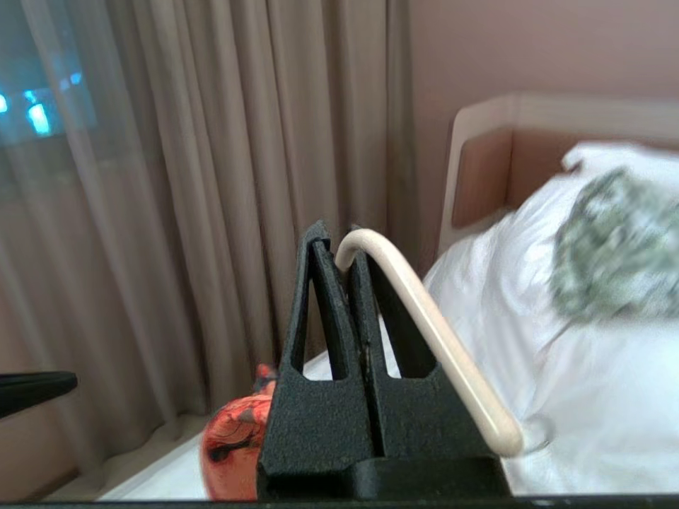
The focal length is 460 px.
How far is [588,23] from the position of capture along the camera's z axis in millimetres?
1407

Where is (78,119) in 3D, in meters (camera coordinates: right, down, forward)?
(-0.761, -0.392, 1.267)

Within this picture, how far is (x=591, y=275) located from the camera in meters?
0.881

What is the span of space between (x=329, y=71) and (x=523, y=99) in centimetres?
70.8

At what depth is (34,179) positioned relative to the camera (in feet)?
4.065

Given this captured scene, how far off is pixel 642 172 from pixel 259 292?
123.7 centimetres

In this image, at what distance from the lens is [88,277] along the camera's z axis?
1431mm

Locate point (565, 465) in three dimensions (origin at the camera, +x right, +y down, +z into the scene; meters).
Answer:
(0.407, 0.383, 0.847)

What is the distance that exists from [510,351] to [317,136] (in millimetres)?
1159

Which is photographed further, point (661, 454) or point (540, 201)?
point (540, 201)

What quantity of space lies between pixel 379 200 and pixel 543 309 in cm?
122.5

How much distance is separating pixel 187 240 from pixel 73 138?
1.516ft

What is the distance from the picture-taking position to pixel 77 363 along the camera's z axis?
4.904 feet

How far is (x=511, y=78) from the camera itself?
1637 mm

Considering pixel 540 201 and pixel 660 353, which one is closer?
pixel 660 353

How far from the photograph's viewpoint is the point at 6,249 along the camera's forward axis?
1.231 meters

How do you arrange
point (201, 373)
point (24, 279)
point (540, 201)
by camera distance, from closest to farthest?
point (540, 201)
point (24, 279)
point (201, 373)

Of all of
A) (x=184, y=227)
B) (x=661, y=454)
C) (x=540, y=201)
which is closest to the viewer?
(x=661, y=454)

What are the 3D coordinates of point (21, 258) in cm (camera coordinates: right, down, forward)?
(-94.0, 1.1, 127.2)

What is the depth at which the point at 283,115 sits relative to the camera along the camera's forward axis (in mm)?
1642

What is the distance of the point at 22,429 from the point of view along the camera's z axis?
1.451 meters

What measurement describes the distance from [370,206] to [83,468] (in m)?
1.532

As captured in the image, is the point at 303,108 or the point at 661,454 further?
the point at 303,108
